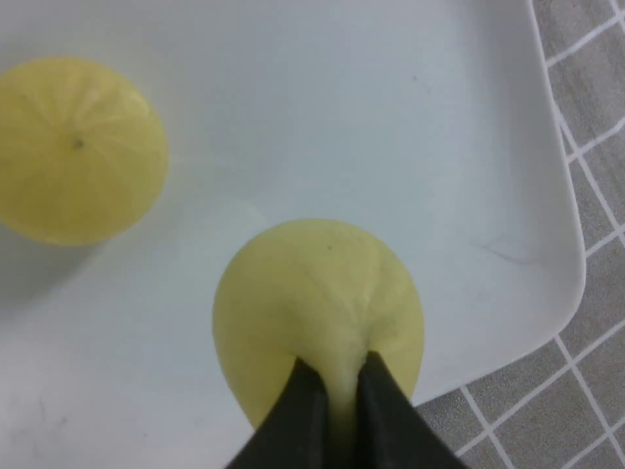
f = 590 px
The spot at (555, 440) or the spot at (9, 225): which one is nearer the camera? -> spot at (9, 225)
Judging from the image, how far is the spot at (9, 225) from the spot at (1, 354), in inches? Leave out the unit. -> 2.0
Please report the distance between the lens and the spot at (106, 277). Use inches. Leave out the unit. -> 7.8
